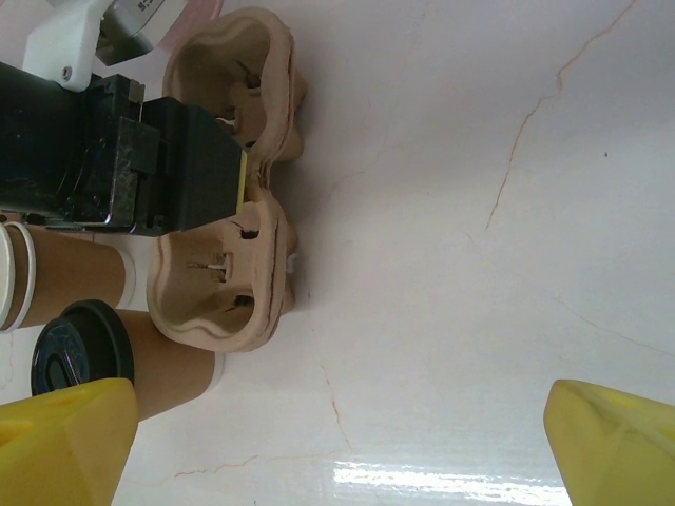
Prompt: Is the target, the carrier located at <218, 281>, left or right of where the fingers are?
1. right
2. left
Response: 2.

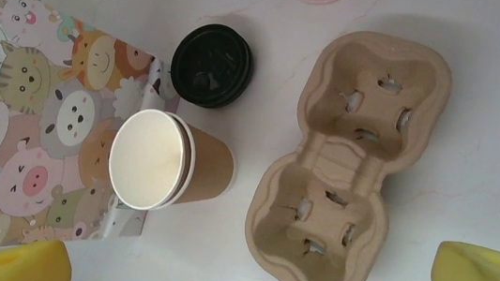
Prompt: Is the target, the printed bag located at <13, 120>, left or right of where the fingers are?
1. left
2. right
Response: 1.

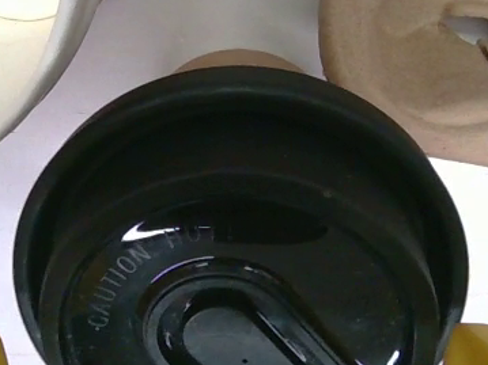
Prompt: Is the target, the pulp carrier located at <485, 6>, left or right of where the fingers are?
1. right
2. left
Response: 1.

